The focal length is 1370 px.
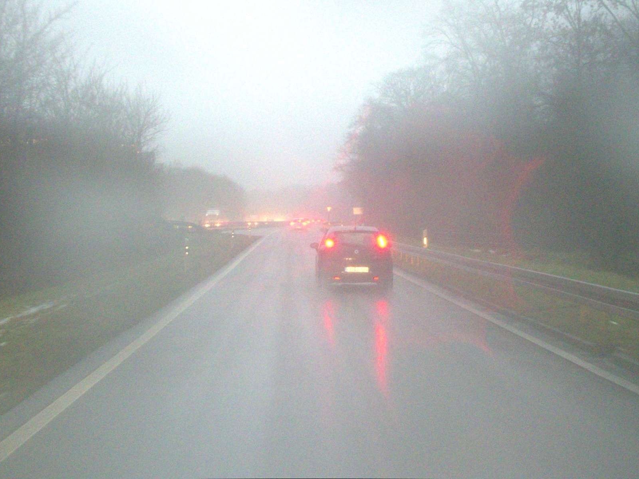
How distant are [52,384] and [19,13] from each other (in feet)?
85.9

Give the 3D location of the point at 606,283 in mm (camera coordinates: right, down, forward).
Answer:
(5388, 820, 25707)

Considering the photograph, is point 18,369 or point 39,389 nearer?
point 39,389

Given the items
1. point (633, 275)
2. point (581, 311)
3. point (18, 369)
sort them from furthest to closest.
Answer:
point (633, 275), point (581, 311), point (18, 369)

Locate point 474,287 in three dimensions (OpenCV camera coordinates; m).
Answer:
(3.39, 1.05, 29.99)

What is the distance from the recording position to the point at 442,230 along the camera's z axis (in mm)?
40496

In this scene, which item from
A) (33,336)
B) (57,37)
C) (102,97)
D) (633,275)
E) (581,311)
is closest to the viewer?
(33,336)

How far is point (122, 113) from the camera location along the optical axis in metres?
52.9

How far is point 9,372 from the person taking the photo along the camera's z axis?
13.4 meters

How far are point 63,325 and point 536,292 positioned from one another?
416 inches

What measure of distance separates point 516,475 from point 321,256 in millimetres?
20801

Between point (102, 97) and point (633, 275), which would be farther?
point (102, 97)

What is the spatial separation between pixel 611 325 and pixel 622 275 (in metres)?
10.1

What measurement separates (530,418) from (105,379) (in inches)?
166

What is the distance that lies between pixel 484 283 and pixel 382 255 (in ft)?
9.51

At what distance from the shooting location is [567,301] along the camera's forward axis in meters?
20.5

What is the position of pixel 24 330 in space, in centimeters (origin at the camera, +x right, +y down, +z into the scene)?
(-409, 126, 1894)

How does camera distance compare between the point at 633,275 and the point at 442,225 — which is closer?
the point at 633,275

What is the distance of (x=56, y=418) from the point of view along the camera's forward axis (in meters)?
10.6

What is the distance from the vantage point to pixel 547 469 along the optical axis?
28.0 feet

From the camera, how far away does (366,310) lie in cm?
2916

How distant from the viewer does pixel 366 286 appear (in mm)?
29251

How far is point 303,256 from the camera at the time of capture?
29.2 meters
